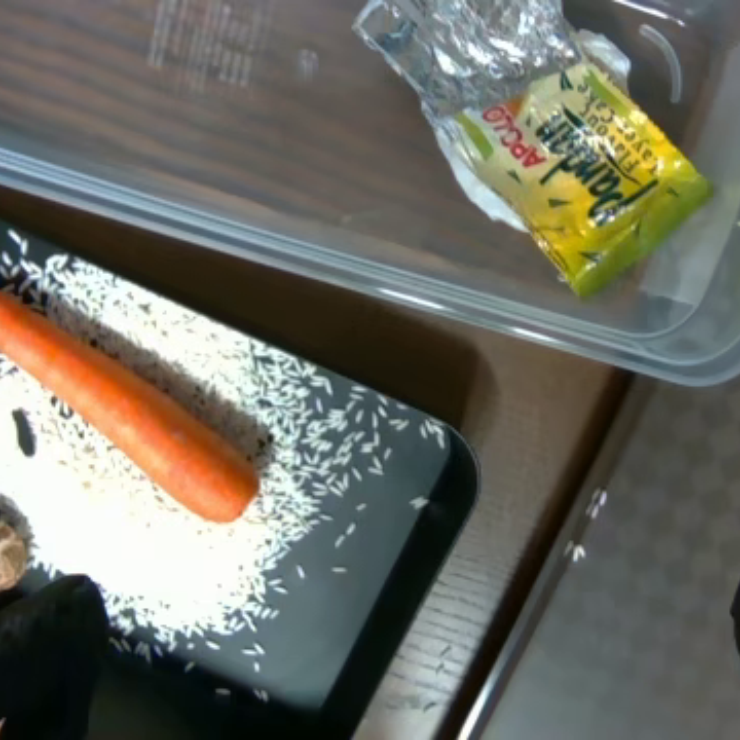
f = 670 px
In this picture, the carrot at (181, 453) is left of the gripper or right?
Left
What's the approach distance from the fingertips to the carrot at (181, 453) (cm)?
15 cm
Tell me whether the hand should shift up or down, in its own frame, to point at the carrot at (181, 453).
Down
